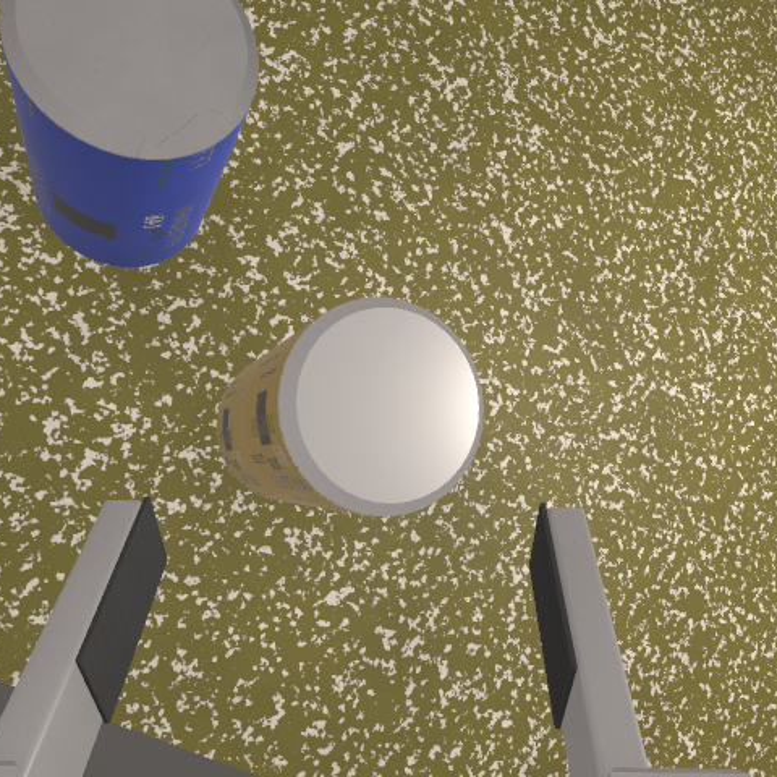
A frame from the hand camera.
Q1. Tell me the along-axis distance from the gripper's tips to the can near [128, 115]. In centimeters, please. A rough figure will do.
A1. 11

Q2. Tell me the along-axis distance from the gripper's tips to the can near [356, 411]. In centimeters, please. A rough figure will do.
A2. 8

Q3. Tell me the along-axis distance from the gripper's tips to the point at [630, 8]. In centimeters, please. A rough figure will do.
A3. 40

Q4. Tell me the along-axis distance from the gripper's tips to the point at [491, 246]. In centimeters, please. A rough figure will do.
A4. 26

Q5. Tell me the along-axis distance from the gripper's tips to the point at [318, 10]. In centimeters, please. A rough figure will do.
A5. 30

